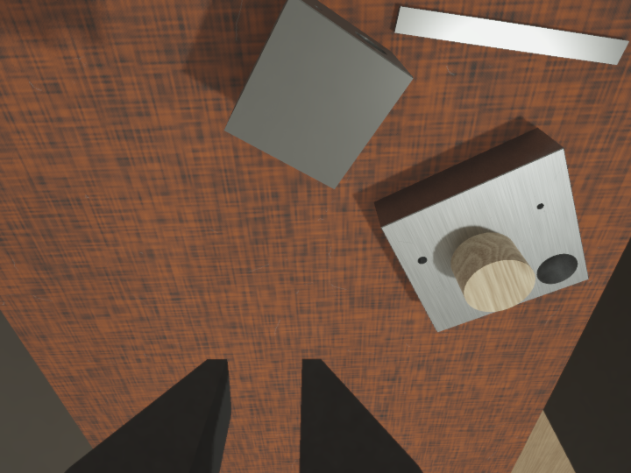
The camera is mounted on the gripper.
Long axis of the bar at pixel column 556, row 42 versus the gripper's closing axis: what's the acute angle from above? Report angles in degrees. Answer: 7°.
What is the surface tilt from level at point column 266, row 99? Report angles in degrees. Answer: 0°.
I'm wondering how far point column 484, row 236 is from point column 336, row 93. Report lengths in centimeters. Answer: 14.0 centimetres.
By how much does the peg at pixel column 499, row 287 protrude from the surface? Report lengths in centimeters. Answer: 2.9 centimetres.
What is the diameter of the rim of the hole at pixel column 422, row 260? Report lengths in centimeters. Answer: 0.7 centimetres.
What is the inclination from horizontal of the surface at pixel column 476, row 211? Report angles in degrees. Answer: 0°.
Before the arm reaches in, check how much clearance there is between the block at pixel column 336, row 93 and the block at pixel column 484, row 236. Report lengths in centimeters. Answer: 5.2 centimetres.
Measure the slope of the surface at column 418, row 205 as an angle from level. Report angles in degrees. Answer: 89°.
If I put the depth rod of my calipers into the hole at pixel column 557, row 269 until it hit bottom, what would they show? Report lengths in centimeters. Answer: 2.3 centimetres.
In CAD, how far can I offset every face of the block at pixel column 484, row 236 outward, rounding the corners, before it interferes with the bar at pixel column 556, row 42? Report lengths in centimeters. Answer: 4.2 centimetres.
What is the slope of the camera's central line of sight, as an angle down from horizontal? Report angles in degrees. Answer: 55°.
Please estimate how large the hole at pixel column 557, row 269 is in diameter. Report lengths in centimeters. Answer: 2.8 centimetres.
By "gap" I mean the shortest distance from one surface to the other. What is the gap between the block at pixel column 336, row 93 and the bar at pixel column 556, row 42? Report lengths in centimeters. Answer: 0.9 centimetres.
